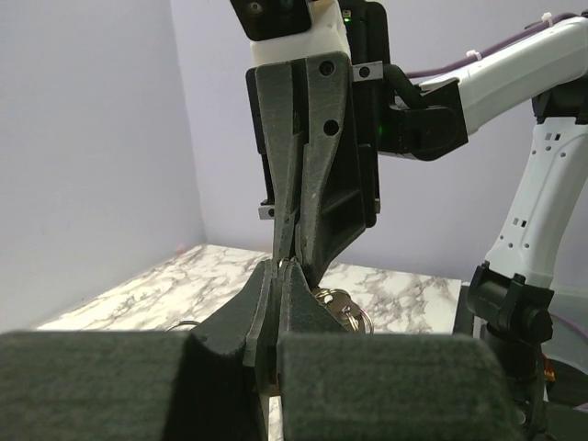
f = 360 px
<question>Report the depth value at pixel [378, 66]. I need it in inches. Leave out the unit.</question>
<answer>7.9</answer>
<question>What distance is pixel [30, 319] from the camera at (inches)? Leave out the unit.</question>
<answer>26.8</answer>
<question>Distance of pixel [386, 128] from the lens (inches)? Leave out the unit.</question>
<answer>11.6</answer>
